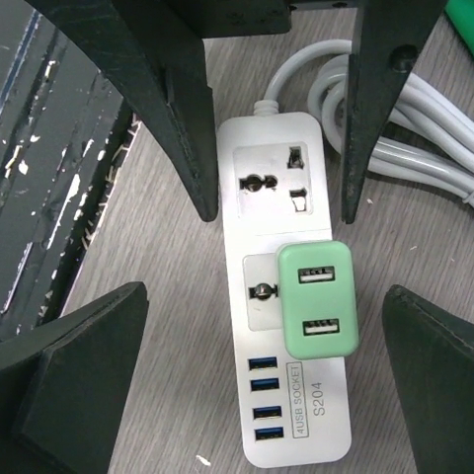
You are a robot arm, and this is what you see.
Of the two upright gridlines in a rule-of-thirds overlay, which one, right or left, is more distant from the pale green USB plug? left
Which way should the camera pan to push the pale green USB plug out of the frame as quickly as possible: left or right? left
